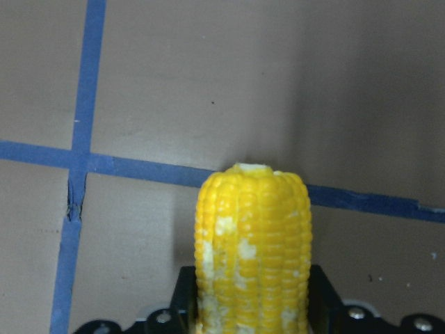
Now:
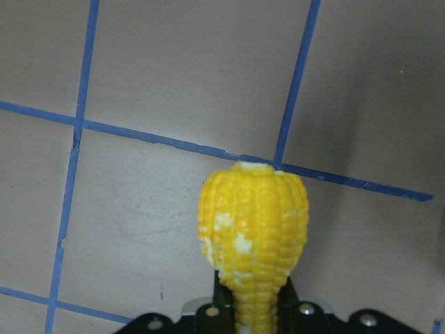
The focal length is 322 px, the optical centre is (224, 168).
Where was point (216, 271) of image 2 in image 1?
moved
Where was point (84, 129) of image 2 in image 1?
[92, 176]
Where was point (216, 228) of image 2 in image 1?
moved
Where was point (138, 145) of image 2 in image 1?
hidden
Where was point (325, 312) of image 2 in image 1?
on the gripper
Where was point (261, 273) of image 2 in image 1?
moved
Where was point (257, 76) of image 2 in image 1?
out of view
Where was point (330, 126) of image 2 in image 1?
out of view
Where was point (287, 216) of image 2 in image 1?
moved
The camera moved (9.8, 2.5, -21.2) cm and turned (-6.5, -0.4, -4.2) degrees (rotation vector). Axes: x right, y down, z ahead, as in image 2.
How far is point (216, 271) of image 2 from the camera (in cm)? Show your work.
Match in image 1: it moved, so can't triangulate
Depth by eye: about 13.9 cm
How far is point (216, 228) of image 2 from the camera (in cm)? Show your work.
Match in image 1: it moved, so can't triangulate
Depth by eye: about 12.8 cm
